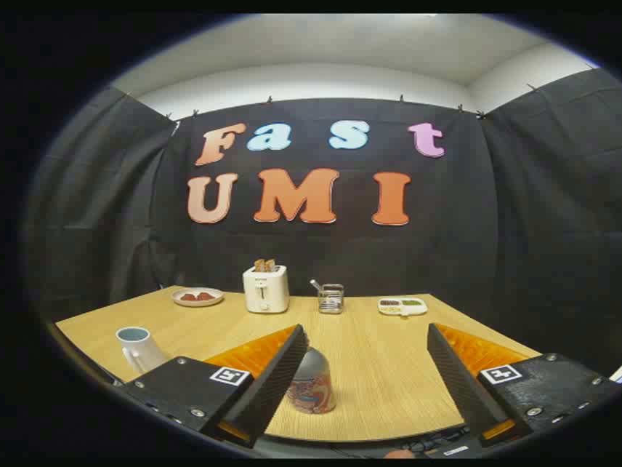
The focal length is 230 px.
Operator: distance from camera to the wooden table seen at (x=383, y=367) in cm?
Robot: 38.5 cm
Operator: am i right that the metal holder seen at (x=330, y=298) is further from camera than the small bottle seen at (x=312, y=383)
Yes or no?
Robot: Yes
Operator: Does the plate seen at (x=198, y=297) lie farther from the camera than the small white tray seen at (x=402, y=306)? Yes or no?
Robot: Yes
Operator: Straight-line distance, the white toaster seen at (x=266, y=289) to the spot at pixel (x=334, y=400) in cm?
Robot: 53.6 cm
